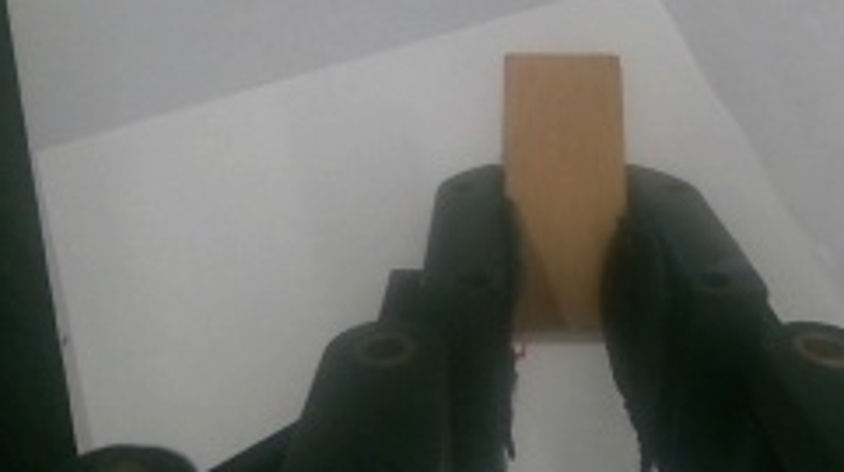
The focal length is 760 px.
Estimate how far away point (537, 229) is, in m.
0.097
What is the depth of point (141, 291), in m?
0.151
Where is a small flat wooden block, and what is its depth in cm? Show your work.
Pixel: (562, 134)
Edges: (563, 54), (563, 330)
Size in pixels = 330 − 54 = 276 px
True size ≈ 3.5 cm
Depth = focal length × true size ÷ size in pixels = 760 × 3.5 ÷ 276 = 9.6 cm
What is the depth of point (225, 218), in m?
0.157
